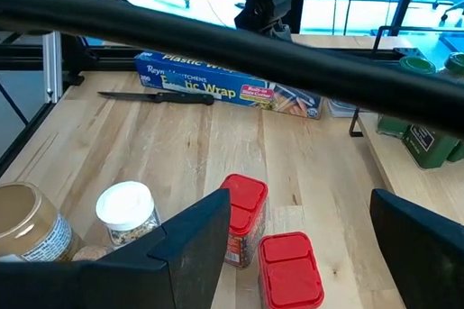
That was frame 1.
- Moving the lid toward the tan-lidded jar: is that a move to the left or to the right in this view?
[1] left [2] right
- 1
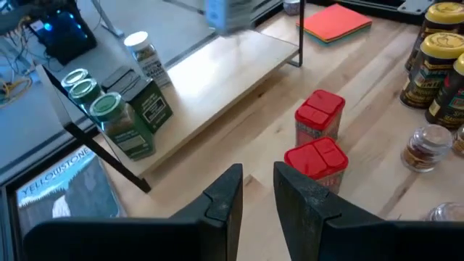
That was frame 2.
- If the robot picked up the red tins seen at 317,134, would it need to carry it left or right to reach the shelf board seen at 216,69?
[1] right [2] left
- 2
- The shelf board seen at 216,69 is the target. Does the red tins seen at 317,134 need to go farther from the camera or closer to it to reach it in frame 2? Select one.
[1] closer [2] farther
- 2
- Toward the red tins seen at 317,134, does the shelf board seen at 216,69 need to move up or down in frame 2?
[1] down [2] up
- 1
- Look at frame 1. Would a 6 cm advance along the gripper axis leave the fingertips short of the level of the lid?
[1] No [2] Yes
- 2
